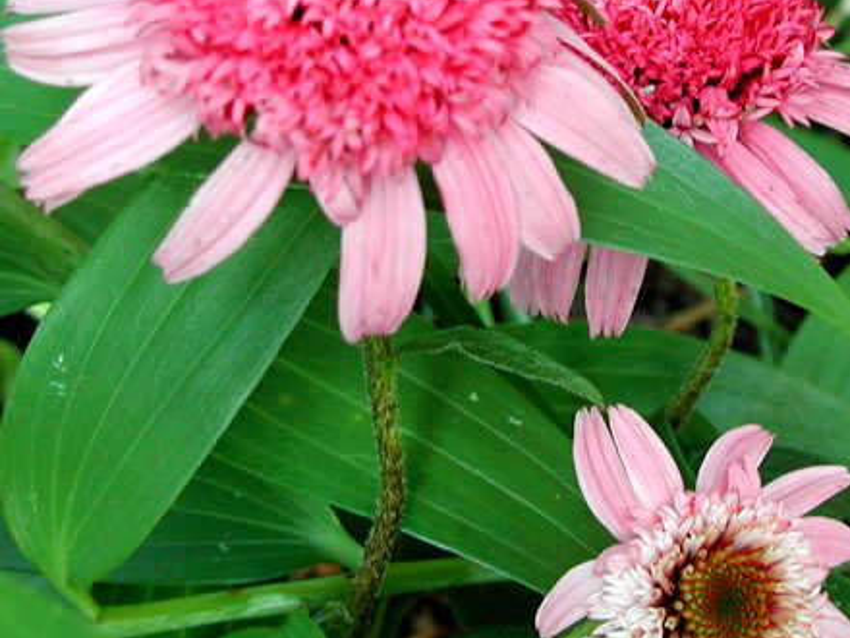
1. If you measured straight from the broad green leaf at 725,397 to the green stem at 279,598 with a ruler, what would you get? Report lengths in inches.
4.7
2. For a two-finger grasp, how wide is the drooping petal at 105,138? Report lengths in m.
0.013
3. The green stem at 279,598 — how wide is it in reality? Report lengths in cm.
0.6
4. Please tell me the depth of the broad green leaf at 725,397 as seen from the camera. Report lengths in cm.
39.5
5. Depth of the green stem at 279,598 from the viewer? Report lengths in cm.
32.5
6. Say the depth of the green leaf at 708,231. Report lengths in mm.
273
